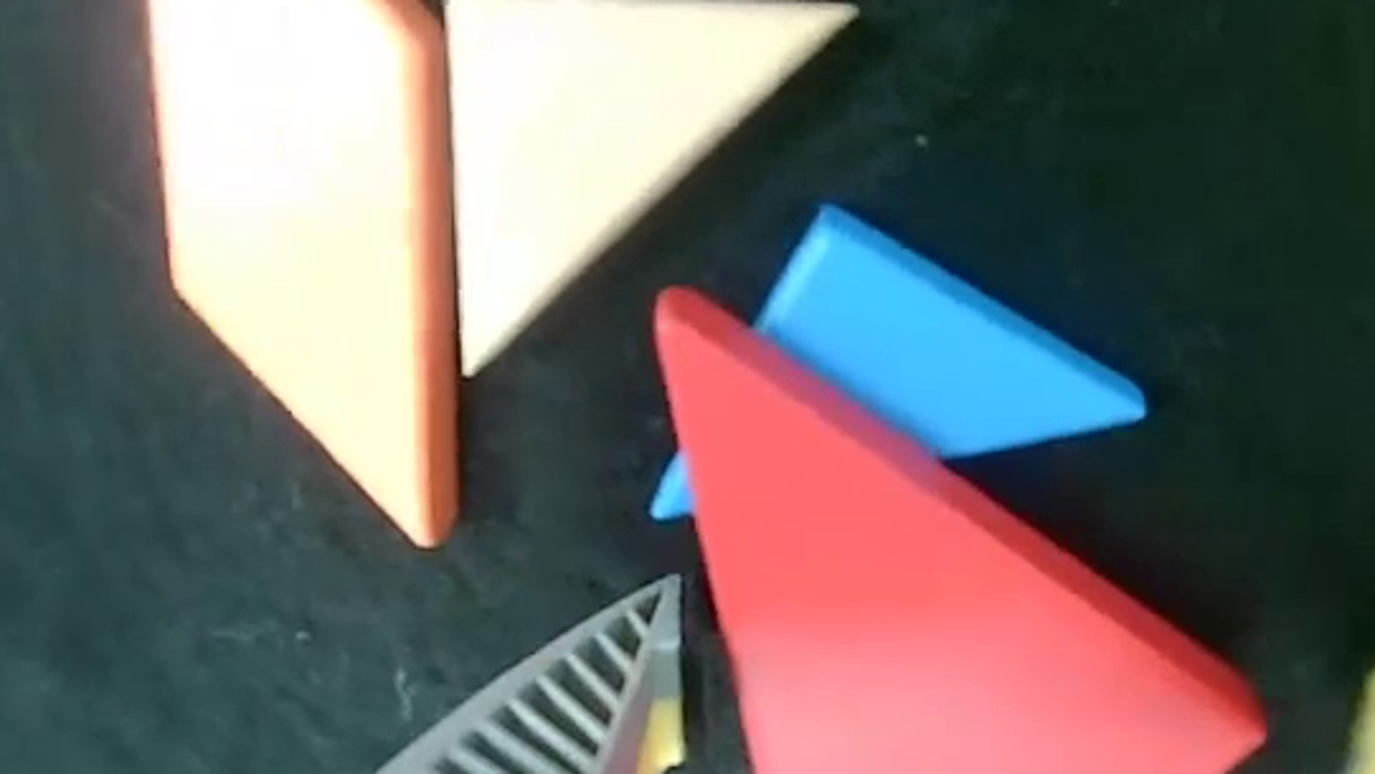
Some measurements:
Q1. For the pale blue triangle located at x=962, y=374, is its width over 1 inch? Write 1 for yes and 0 for no.
A1. 0

